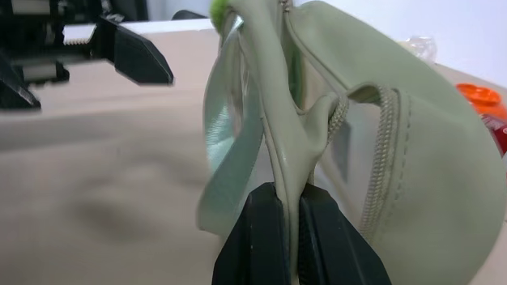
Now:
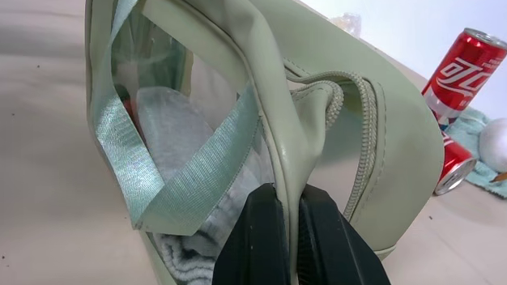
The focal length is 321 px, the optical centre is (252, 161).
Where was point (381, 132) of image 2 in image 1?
moved
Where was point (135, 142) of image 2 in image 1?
hidden
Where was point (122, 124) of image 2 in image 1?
hidden
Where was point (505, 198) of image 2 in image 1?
out of view
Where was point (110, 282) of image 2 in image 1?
out of view
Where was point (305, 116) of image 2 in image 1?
moved
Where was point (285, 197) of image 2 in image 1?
moved
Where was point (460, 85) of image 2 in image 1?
out of view
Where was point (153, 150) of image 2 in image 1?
hidden
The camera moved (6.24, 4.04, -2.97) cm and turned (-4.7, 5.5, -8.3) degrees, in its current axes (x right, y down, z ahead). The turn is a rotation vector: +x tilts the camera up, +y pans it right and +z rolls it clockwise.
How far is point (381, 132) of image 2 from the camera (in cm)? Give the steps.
Same point in image 1: it moved, so can't triangulate
Depth by eye: about 10.1 cm
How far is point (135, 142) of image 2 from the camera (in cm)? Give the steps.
Same point in image 1: hidden, so can't triangulate
Depth by eye: about 18.1 cm
